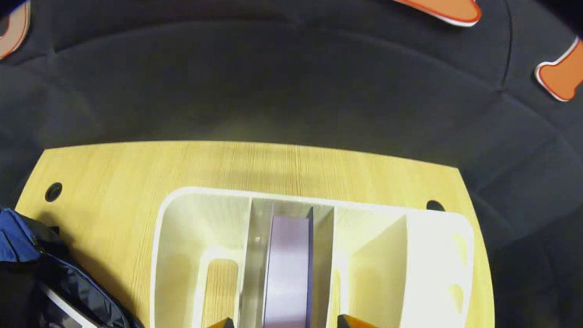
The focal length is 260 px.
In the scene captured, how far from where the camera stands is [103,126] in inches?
15.33

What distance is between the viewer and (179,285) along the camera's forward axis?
249 mm

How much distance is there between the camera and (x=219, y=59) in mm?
289

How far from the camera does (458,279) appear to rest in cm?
20.7

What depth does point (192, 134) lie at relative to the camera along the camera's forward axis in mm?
463

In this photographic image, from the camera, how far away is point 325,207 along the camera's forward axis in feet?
0.778

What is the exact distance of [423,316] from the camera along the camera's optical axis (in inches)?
7.46

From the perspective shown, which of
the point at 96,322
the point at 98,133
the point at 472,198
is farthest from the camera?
the point at 472,198

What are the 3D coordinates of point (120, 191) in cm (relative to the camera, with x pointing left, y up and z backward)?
(33.0, -4.3, -40.0)

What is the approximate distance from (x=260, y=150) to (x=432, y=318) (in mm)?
433

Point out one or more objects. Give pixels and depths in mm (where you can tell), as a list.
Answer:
- book (284, 311)
- white bookshelf (183, 256): 273 mm

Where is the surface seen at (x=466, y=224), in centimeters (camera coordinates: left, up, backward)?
(-20.7, -6.6, -23.2)

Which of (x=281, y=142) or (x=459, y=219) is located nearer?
(x=459, y=219)

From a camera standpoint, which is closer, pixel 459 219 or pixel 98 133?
pixel 459 219

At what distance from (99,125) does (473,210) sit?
0.849 m

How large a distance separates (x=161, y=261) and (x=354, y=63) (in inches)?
13.42

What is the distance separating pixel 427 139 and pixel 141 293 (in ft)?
1.972

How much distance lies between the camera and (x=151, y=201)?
1.298 feet
